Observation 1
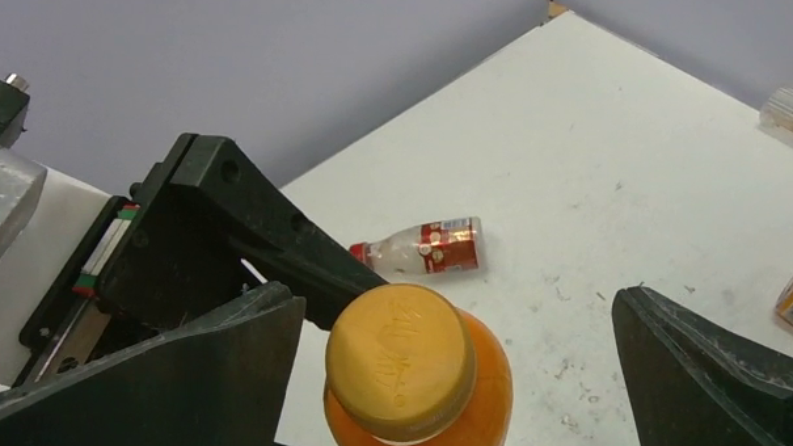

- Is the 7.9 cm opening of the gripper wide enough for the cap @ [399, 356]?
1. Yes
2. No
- 1
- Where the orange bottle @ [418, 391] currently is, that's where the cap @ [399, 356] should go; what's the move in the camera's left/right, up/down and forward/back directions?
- right: 0.5 cm, then down: 0.7 cm, then back: 0.6 cm
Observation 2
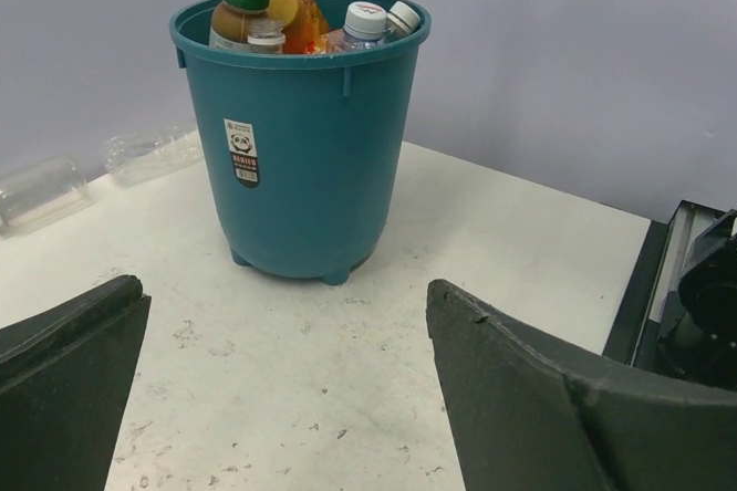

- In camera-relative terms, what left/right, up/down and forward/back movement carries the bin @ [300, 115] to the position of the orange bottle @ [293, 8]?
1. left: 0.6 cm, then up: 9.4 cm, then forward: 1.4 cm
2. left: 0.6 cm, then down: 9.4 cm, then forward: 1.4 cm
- 1
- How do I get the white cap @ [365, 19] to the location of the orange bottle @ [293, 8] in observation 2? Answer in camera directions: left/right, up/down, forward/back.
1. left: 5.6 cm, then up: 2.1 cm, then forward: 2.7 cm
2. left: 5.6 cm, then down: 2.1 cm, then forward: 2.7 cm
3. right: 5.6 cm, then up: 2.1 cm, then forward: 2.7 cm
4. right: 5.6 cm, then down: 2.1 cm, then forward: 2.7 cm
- 1
